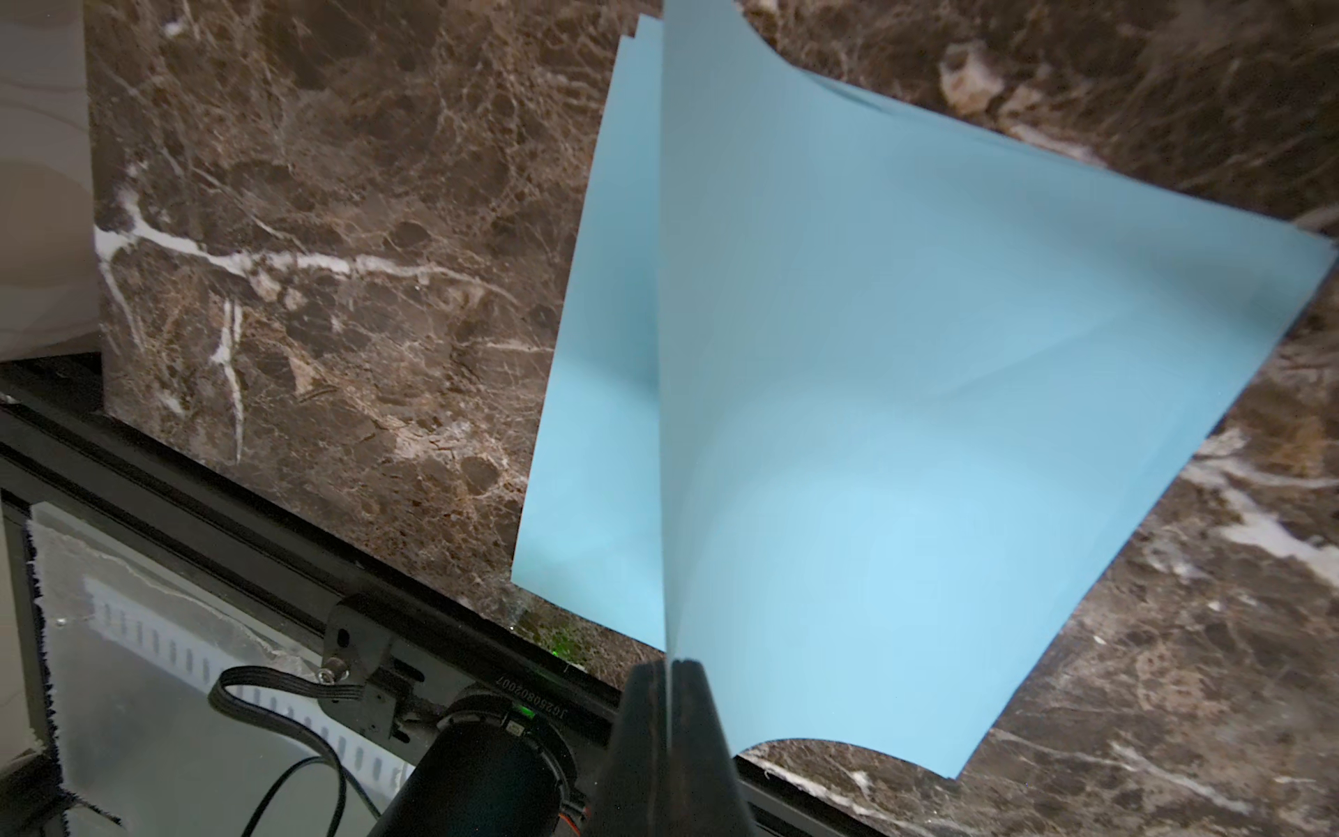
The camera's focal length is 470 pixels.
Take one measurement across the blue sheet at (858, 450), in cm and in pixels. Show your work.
Real size ~ 21.5 cm
Endpoints: (740, 749), (985, 133)
Size in pixels = sqrt((985 - 740)**2 + (749 - 133)**2) = 663 px
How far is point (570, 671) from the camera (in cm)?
20.6
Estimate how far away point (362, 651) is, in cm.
20.2
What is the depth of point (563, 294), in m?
0.161
